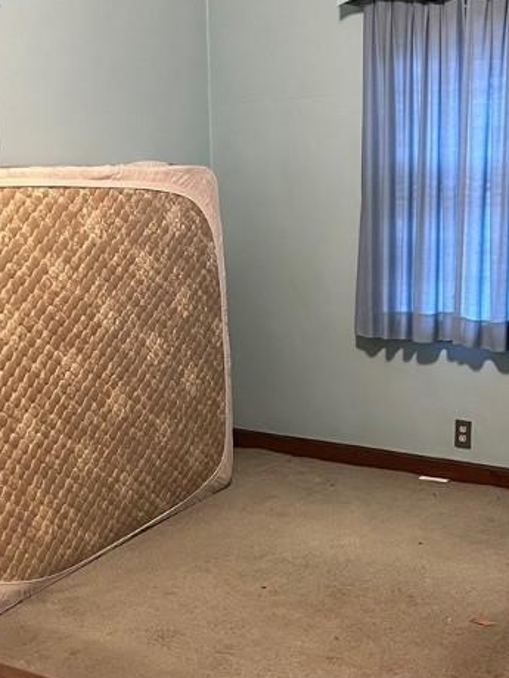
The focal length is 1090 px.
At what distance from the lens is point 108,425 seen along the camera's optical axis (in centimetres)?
362

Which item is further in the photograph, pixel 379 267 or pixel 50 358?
pixel 379 267

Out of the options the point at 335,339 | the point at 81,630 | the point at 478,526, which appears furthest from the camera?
the point at 335,339

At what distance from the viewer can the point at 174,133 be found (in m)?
4.73

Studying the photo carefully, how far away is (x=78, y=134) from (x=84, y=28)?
1.36 ft

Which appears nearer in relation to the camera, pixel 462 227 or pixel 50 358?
pixel 50 358

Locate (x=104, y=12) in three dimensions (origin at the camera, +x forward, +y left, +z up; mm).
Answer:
(4359, 600, 1302)

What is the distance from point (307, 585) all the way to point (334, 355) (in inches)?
60.1

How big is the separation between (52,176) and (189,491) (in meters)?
1.34

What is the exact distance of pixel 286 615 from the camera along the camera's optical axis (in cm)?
318

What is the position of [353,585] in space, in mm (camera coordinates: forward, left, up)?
(3382, -308, -771)

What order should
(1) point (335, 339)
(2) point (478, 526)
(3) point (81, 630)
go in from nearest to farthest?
(3) point (81, 630)
(2) point (478, 526)
(1) point (335, 339)

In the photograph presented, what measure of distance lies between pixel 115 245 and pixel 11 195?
504 mm

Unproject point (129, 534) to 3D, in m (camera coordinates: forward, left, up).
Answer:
(3.77, 0.44, -0.68)

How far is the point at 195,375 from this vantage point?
4074 millimetres

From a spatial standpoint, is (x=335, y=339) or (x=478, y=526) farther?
(x=335, y=339)

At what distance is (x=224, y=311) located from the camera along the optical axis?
13.9 feet

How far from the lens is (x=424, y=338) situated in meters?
4.38

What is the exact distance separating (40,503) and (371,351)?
1.80 m

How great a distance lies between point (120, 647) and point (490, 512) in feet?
5.42

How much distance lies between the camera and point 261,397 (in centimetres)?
496

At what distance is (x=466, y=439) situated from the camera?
4.44 m

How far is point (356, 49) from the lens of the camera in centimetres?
447
